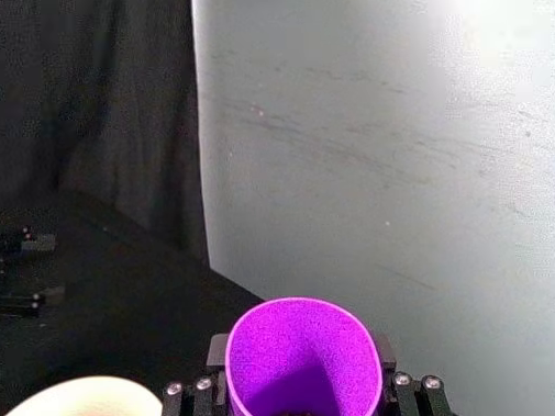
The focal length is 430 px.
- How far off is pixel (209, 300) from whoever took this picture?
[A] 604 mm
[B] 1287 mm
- A
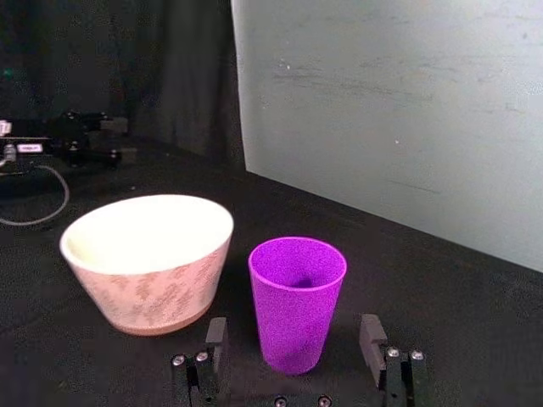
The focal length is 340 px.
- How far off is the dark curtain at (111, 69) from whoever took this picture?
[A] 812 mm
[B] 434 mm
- A
